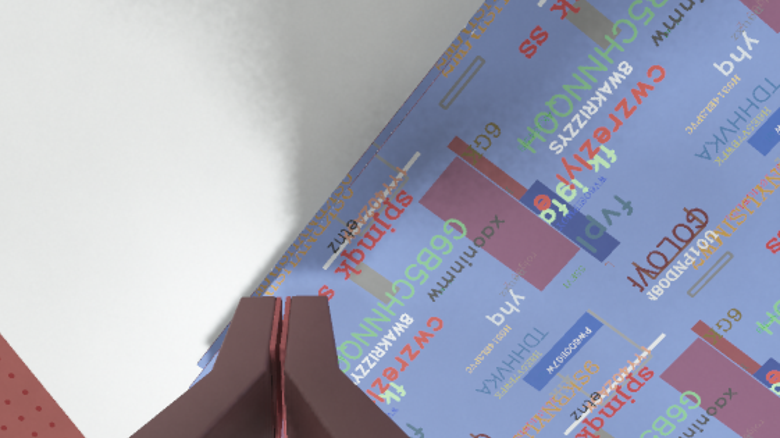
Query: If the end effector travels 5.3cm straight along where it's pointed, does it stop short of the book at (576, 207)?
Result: nope
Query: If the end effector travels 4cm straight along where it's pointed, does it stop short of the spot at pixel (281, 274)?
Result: nope
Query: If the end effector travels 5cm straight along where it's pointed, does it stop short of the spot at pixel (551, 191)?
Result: nope
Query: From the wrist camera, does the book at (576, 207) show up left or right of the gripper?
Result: right
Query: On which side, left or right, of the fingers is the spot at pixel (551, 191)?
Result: right
